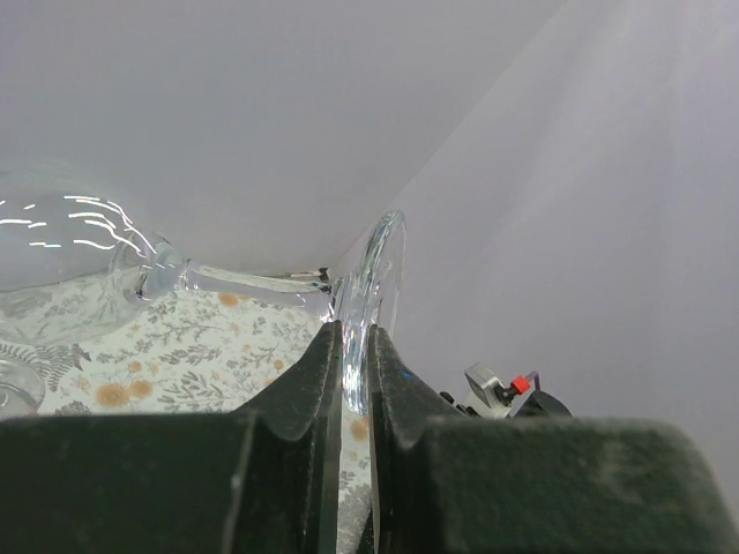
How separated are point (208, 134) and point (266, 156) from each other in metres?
0.11

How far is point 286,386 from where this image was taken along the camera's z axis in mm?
92

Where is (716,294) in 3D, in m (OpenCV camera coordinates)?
(0.473, 0.018, 0.594)

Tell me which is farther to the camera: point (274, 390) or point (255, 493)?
point (274, 390)

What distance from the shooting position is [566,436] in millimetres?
33

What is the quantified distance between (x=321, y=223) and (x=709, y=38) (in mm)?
676

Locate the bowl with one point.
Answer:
[69,260]

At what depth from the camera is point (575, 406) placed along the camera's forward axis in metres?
0.72

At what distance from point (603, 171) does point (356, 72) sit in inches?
15.89

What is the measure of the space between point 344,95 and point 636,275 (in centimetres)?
51.0

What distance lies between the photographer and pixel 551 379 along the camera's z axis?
75.5cm

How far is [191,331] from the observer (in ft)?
2.55

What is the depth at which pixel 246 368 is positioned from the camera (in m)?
0.80

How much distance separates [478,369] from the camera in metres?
0.55

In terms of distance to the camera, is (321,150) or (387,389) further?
(321,150)

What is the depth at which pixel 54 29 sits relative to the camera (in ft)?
1.40

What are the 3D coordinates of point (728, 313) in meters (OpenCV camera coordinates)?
(0.482, 0.042, 0.586)
